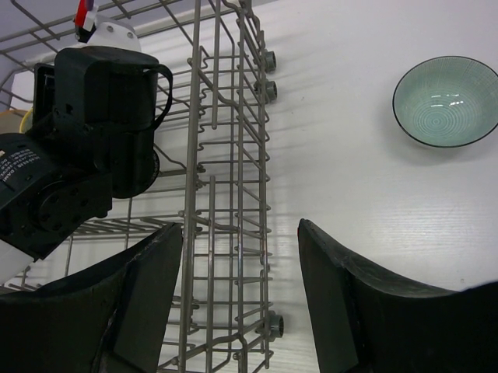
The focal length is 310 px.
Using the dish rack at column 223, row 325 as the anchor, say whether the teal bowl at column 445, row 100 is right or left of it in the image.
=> Right
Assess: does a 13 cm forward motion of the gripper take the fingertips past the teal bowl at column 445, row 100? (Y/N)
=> N
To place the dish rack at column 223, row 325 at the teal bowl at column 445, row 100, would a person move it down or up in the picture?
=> Up
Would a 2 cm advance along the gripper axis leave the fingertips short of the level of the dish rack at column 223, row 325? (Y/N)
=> Y
